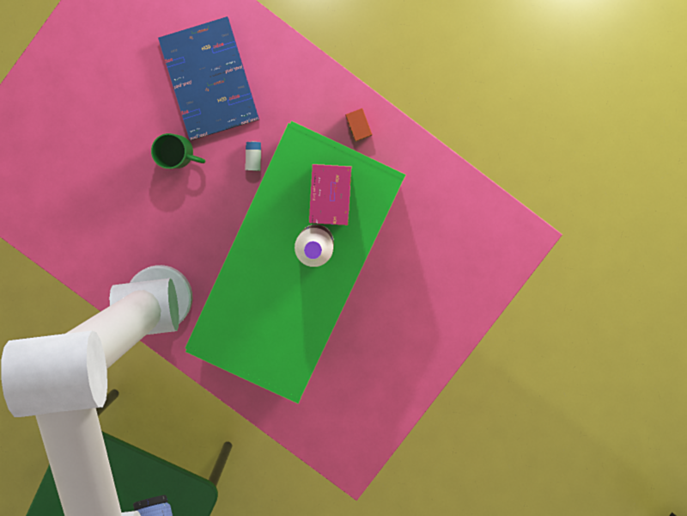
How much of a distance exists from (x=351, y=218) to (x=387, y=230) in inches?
12.96

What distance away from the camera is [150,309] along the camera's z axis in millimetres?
2008

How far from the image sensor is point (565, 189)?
3194 mm

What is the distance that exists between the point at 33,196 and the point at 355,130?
715 millimetres

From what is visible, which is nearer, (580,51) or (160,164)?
(160,164)

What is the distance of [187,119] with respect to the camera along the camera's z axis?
2277mm

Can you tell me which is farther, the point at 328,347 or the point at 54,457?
the point at 328,347

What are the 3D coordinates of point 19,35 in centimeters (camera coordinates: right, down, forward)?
(-96.0, -65.8, 315.5)

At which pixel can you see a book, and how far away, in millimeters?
[209, 78], 2270 millimeters

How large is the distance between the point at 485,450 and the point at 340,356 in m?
1.082

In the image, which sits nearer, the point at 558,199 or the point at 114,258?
the point at 114,258

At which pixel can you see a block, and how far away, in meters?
(358,125), 2.252 meters

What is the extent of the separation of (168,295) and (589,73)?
1633 millimetres

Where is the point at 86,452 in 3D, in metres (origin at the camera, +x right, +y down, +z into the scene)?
(-0.369, 0.279, 1.527)

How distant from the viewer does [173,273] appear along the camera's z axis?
2.295 meters

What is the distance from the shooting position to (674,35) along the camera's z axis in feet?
10.355

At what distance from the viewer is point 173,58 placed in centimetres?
226.7

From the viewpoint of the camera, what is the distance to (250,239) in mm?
2007

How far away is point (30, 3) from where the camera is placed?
10.327 ft
